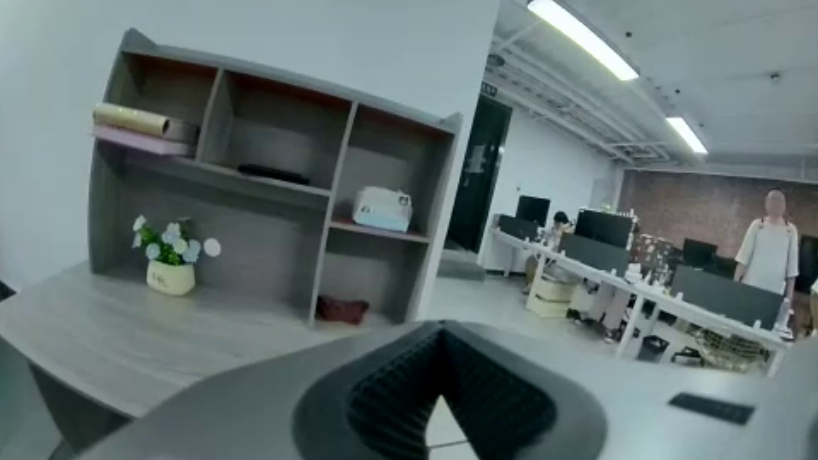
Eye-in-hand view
Set the gripper width for the white box: how wide is it? Round it. Answer in a sentence.
A grasp on the white box requires a jaw opening of about 10 cm.
Estimate the distance between the camera and the white box. Round it. Answer in a sentence.
From where the picture was taken, the white box is about 60 cm away.
Longest visible extent of the white box? Round it. Answer in a sentence.
From one end to the other, the white box is roughly 14 cm.
